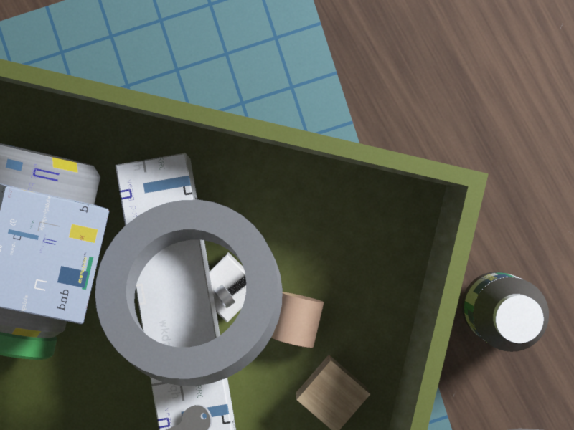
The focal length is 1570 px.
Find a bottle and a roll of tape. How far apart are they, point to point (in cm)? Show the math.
Bottle: at (505, 311), depth ≈ 99.0 cm
Roll of tape: at (163, 234), depth ≈ 98.8 cm
Offset across the image ≈ 22.1 cm
Depth offset = 99.0 − 98.8 = 0.2 cm
Total distance = √(offset across the image² + depth offset²) = √(22.1² + 0.2²) = 22.1 cm
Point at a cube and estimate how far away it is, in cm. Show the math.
Position in the image: (332, 393)
Edge pixels: (310, 375), (353, 412)
Size in the image = √((353 − 310)² + (412 − 375)²) = 57 px
Real size ≈ 3.9 cm
Depth = focal length × real size ÷ size in the image = 1570 × 3.9 ÷ 57 = 107.4 cm
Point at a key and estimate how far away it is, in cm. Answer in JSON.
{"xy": [194, 419], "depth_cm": 99.9}
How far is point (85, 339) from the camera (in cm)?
108.4
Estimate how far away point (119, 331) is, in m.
0.973
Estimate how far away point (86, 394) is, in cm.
108.4
